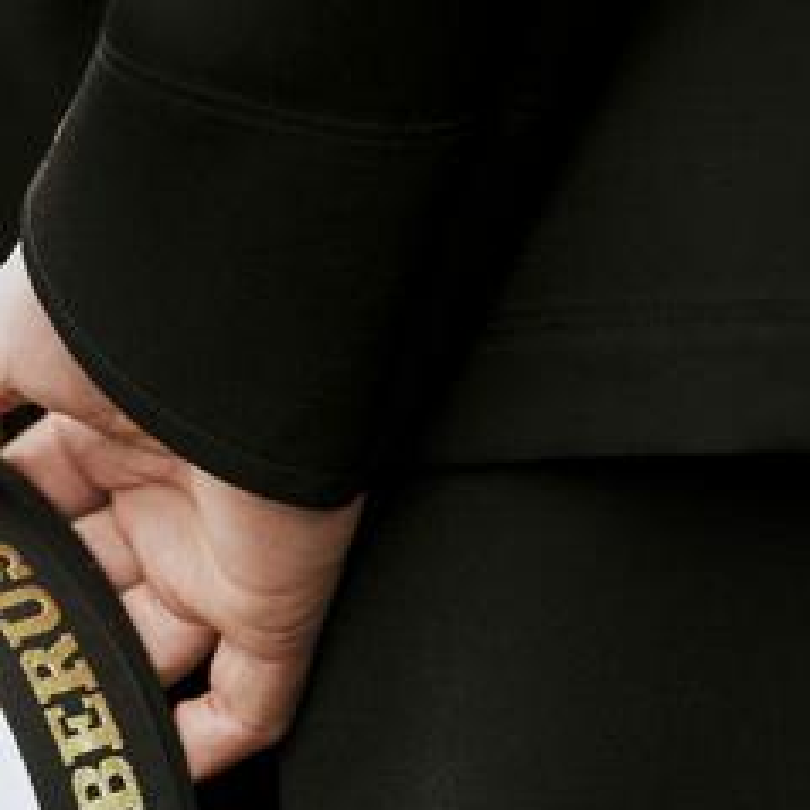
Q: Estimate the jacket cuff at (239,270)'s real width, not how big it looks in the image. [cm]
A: About 11.3 centimeters.
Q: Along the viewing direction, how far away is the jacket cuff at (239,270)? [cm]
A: About 115.9 centimeters.
